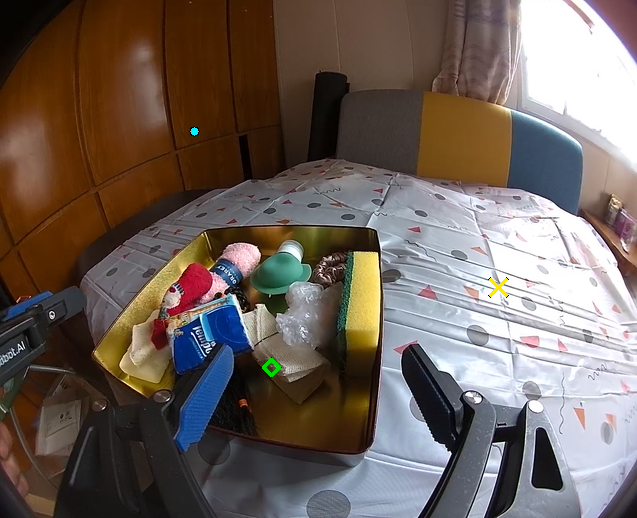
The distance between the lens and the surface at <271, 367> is 18 cm.
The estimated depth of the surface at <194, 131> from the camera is 85 cm.
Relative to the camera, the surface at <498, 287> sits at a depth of 29 cm.
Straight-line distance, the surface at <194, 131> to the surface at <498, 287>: 120 cm.
